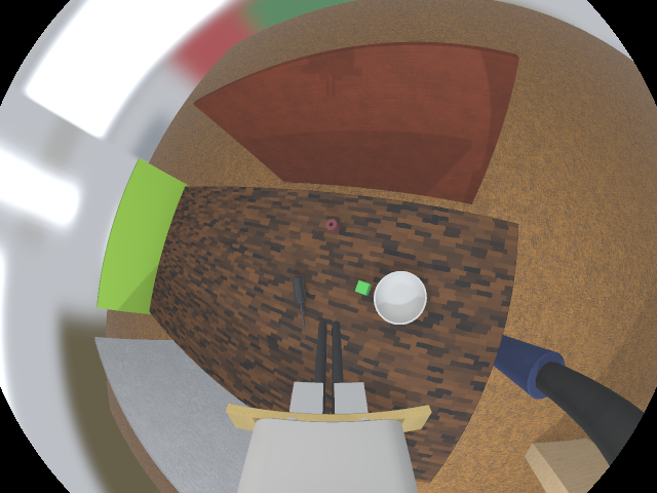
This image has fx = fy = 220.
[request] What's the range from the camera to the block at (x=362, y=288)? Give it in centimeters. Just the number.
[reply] 37.4
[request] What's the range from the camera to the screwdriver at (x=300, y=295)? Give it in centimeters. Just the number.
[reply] 41.5
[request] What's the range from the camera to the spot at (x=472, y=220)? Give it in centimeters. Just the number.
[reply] 34.5
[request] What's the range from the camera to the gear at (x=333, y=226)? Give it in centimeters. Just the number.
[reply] 42.5
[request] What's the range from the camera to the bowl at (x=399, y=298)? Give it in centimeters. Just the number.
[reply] 36.2
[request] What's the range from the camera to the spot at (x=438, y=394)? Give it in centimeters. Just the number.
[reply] 29.1
